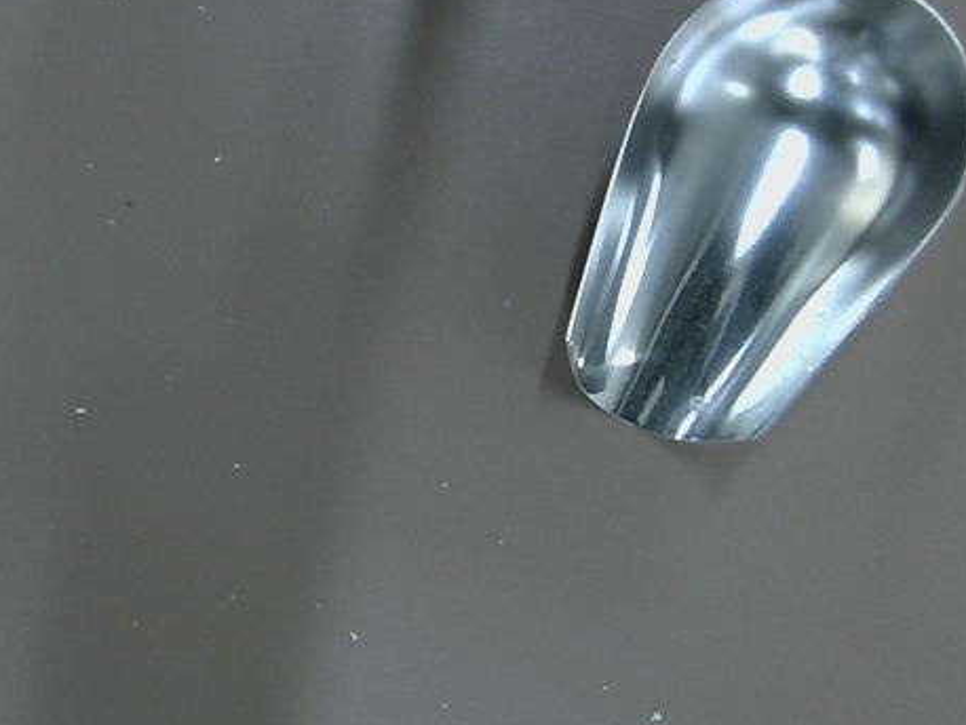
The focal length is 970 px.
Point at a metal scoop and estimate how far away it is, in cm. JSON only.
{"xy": [796, 154], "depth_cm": 30.4}
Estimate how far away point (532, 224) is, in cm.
33.1
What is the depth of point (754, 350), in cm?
30.5
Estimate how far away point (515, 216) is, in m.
0.331
